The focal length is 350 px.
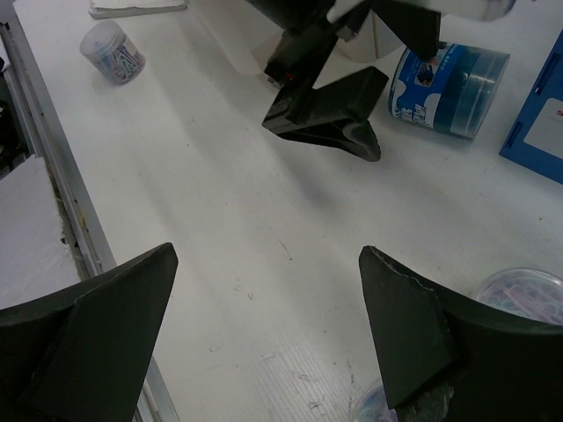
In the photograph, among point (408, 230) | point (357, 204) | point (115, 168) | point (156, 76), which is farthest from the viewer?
point (156, 76)

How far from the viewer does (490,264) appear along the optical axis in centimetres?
25.4

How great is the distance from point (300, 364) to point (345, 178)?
0.16 meters

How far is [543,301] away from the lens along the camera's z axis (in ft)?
0.64

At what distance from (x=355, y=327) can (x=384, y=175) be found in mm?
132

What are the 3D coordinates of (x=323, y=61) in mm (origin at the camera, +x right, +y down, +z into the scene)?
(22, -83, 184)

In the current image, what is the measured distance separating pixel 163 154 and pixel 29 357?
359 millimetres

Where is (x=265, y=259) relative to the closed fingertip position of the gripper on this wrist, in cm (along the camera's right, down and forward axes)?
(-0.9, 2.3, 16.2)

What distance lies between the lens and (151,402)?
299 millimetres

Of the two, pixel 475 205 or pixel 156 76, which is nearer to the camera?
pixel 475 205

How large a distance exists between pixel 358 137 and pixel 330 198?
0.12m

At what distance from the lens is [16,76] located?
1.816 ft

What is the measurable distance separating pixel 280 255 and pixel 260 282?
0.03 metres

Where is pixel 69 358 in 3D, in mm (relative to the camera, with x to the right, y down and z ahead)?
(-48, 32, 76)

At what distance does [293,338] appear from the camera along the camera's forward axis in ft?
0.92

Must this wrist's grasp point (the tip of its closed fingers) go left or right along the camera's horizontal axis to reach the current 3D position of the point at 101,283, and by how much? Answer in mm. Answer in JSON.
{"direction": "left", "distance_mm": 45}

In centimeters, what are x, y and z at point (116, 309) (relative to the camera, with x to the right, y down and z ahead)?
(-4.7, 2.6, 9.7)

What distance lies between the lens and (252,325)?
0.29 meters

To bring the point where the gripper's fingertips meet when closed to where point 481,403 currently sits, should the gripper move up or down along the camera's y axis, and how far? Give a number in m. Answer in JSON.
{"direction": "down", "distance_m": 0.019}

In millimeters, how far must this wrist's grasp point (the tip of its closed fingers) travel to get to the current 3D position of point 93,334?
77

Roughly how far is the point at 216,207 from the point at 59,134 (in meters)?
0.30

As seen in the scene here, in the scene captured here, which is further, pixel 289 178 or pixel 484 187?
pixel 289 178

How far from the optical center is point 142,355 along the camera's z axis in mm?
115

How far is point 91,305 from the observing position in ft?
0.28

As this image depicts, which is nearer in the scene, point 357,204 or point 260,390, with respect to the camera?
point 260,390

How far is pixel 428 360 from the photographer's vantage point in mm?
83

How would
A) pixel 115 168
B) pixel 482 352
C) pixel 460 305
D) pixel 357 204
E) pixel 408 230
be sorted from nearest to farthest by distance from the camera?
pixel 482 352 < pixel 460 305 < pixel 408 230 < pixel 357 204 < pixel 115 168
